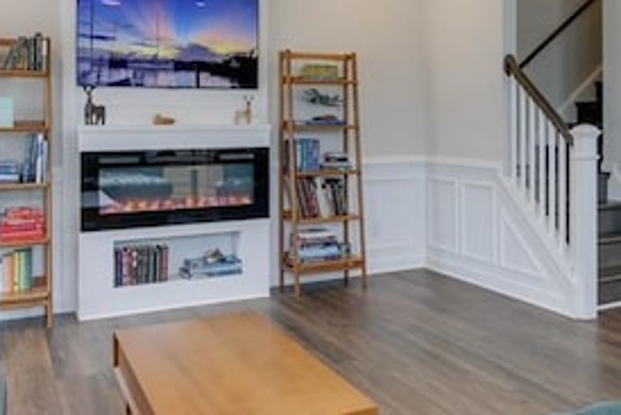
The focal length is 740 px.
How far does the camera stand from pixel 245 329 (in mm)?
3285

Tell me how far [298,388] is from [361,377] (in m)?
1.37

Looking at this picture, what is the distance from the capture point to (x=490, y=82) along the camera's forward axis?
532 cm

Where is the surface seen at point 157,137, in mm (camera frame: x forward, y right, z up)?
(5171, -997, 491)

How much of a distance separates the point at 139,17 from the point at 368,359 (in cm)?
281

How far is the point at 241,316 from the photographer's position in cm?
350

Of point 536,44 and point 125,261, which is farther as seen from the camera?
point 536,44

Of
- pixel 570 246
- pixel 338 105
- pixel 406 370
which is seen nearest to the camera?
pixel 406 370

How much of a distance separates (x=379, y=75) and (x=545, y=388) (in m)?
3.20

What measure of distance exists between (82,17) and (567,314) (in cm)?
374

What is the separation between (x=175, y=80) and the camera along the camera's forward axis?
5370mm

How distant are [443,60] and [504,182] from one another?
125 cm

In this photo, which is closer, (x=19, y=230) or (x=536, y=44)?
(x=19, y=230)

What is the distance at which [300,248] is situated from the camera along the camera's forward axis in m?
5.74

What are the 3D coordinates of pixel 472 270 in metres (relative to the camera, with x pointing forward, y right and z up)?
(5.71, 1.27, -0.48)

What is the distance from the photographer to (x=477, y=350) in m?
4.15

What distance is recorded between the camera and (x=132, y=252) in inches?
208

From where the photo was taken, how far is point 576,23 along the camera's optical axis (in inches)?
257

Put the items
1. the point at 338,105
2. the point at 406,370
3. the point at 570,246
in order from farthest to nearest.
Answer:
1. the point at 338,105
2. the point at 570,246
3. the point at 406,370

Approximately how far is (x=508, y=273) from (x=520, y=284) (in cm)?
15

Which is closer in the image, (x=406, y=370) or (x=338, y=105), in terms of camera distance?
(x=406, y=370)

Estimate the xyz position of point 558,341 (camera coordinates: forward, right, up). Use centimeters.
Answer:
(423, 143, -77)

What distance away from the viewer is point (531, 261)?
5.10 metres
